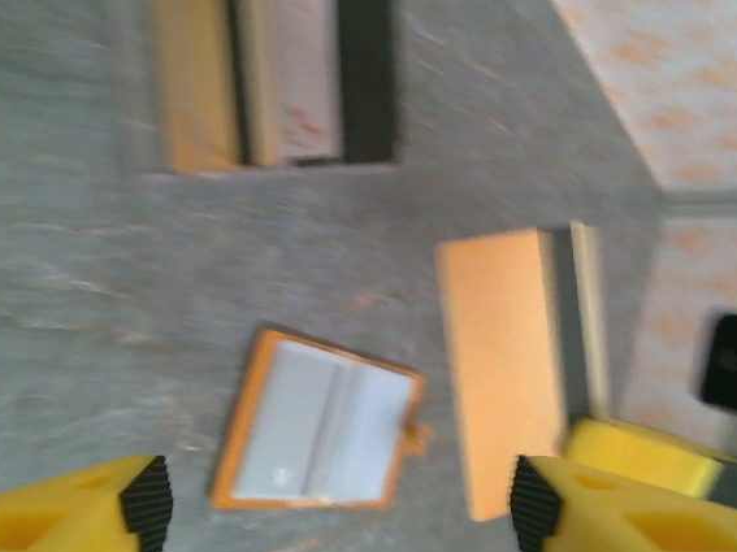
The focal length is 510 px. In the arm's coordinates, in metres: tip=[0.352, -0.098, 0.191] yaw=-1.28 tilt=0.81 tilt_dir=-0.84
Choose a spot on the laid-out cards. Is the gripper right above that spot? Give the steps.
Laid-out cards: at (267, 69)
Going straight down, the gripper lands at: (61, 332)
Offset right in the picture ≈ 0.079 m
Offset up in the picture ≈ 0.114 m
Picture right, in the arm's axes = (cos(yaw), sin(yaw)) = (cos(-1.28), sin(-1.28)) = (0.287, -0.958)
Picture up, in the arm's axes = (-sin(yaw), cos(yaw)) = (0.958, 0.287)
Move = offset right * picture right + offset up * picture up = 0.079 * (0.287, -0.958) + 0.114 * (0.958, 0.287) = (0.132, -0.043) m
New position = tip + move = (0.352, -0.098) + (0.132, -0.043) = (0.484, -0.141) m
Length of the move = sqrt(0.132^2 + (-0.043)^2) = 0.139 m
Lined up (within 0.02 m)? 0.139 >= 0.02, so no
